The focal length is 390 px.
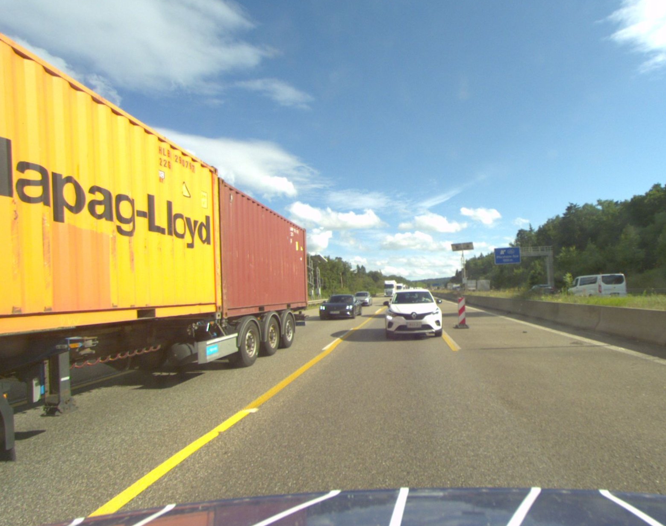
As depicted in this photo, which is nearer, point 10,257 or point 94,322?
point 10,257

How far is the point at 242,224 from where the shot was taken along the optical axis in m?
8.75

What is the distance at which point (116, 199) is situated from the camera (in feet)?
17.3

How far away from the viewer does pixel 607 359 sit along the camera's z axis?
7.31 m

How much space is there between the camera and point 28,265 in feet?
13.5

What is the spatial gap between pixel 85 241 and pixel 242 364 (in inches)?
168

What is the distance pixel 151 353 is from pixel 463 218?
36.6ft

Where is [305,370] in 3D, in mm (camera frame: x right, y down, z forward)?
(-501, 2316, 8421)

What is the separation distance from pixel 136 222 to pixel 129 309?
1.10m

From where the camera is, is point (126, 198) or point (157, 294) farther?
point (157, 294)

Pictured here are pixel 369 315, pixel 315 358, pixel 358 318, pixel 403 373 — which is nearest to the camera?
pixel 403 373

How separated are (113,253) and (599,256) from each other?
63.5 m

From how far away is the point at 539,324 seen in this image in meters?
14.5

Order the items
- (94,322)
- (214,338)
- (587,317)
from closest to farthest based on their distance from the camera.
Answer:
(94,322) → (214,338) → (587,317)

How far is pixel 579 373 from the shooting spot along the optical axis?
20.9 ft

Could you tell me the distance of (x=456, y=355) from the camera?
9015 millimetres

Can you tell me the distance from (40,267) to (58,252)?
24 centimetres

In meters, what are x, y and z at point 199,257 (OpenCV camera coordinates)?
(-2.10, -0.07, 7.00)

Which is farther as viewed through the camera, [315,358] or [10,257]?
[315,358]

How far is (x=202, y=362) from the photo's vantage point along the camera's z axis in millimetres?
6803

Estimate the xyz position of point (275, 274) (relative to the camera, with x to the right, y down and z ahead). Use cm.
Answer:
(-134, 32, 1038)

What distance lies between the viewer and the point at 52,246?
4417 millimetres

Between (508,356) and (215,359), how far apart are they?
6259mm
